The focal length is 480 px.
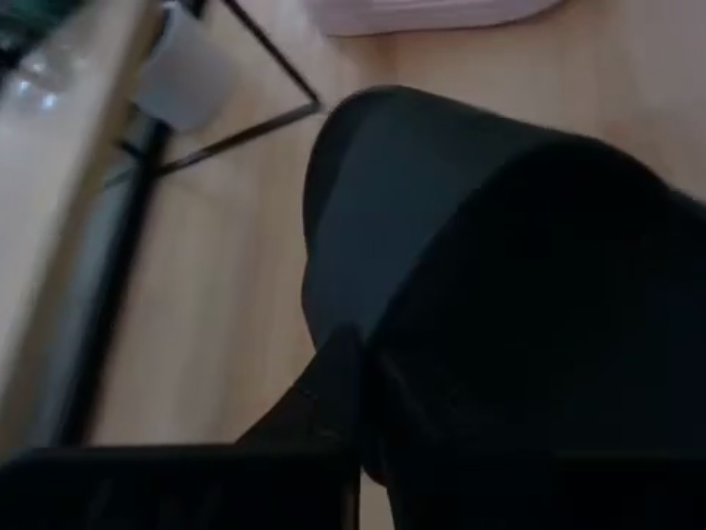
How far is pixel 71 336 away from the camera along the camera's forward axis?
1.390ft

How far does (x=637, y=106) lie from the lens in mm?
231

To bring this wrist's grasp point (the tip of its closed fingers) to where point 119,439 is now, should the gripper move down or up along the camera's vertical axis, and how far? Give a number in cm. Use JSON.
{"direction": "down", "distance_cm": 11.3}

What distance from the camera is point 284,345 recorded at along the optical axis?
0.29 m

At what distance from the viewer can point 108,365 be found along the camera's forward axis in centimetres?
39.7

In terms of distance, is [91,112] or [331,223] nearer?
[331,223]

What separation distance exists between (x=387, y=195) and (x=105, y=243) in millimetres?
424

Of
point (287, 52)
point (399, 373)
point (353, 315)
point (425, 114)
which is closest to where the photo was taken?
point (399, 373)

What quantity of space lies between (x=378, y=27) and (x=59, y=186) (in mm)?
256

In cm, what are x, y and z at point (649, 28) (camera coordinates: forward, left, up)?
(24.3, -14.4, 11.6)

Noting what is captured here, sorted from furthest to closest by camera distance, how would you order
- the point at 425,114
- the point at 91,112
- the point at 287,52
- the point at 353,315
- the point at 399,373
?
the point at 287,52 → the point at 91,112 → the point at 425,114 → the point at 353,315 → the point at 399,373

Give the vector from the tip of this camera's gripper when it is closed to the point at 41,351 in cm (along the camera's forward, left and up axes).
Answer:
(6.5, 12.3, -1.3)

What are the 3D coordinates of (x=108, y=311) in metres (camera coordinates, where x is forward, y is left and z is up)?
(0.426, 0.228, -0.043)

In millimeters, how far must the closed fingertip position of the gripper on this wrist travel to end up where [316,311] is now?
24

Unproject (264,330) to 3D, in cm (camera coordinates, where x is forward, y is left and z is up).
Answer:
(30.9, 5.9, -4.3)

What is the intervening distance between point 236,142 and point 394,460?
379mm

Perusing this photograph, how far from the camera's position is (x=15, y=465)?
0.03 m

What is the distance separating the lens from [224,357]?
12.63 inches

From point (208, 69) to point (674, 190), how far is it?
383 mm

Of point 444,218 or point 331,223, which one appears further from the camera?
point 331,223

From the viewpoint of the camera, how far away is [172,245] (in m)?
0.41

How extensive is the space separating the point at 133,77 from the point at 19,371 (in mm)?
149

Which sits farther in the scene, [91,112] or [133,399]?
[133,399]

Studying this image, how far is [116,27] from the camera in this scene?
25.3 centimetres

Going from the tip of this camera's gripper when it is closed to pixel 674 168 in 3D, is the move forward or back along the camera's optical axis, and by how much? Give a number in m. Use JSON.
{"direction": "forward", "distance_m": 0.101}

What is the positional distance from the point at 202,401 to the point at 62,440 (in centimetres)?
15.8

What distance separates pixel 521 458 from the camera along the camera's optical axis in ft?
0.14
